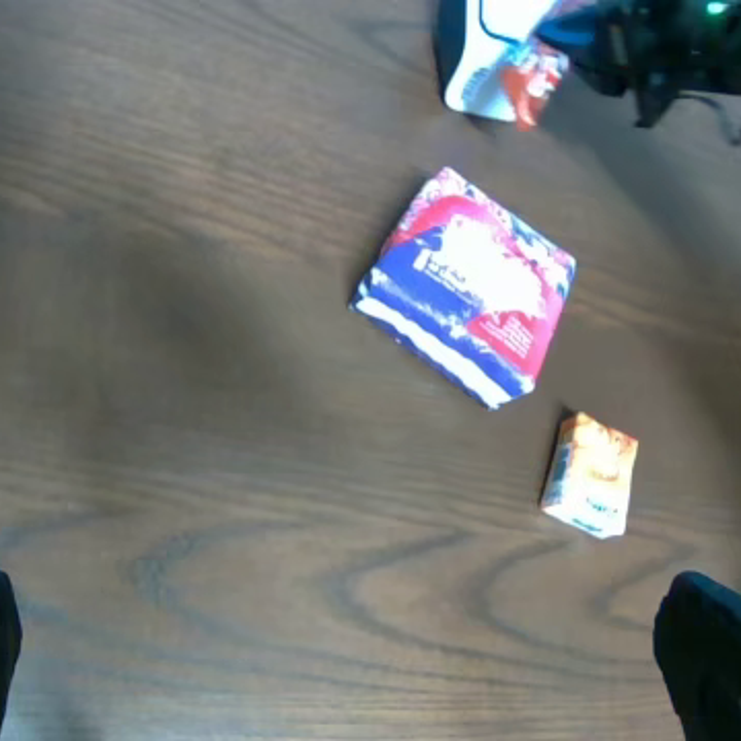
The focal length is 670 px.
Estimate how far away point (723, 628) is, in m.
0.079
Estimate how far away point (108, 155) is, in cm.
44.8
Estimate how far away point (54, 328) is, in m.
0.397
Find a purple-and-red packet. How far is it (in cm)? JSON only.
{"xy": [466, 280], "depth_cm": 46.4}
